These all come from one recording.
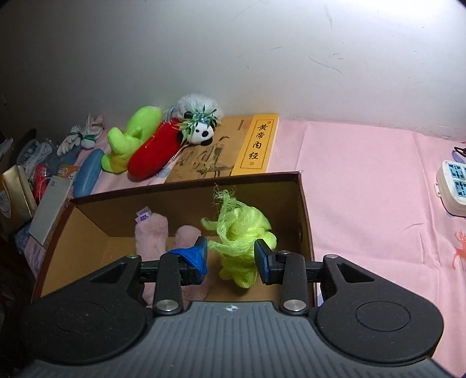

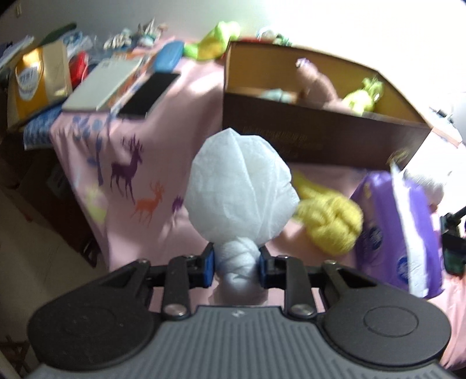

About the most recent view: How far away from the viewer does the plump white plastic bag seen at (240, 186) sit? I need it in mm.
Approximately 129 mm.

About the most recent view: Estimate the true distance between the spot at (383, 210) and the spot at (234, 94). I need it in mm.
roughly 199 mm

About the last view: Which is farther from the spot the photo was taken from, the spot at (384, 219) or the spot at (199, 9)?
Looks like the spot at (199, 9).

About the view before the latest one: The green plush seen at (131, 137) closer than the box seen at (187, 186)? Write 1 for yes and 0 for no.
0

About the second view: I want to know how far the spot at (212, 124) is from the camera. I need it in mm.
Roughly 352 mm from the viewpoint.

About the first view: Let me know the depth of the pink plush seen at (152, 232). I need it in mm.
About 232 mm from the camera.

